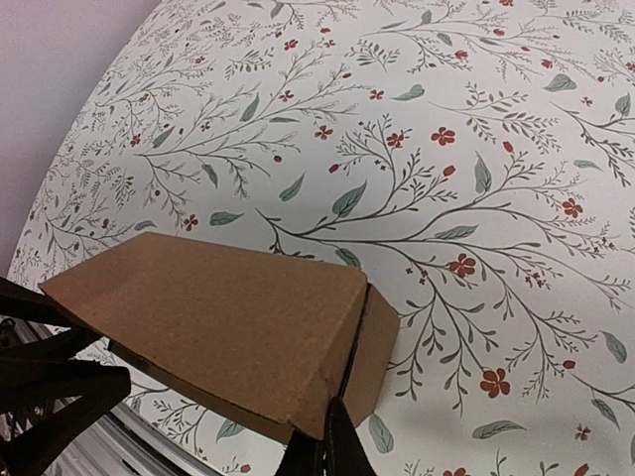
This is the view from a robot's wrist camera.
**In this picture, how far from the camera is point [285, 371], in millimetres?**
75

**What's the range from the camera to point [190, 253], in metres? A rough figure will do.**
0.13

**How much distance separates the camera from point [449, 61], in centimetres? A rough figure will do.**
25

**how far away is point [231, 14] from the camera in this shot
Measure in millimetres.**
388

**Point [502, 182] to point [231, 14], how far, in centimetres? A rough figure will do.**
41

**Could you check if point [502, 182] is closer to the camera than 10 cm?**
no

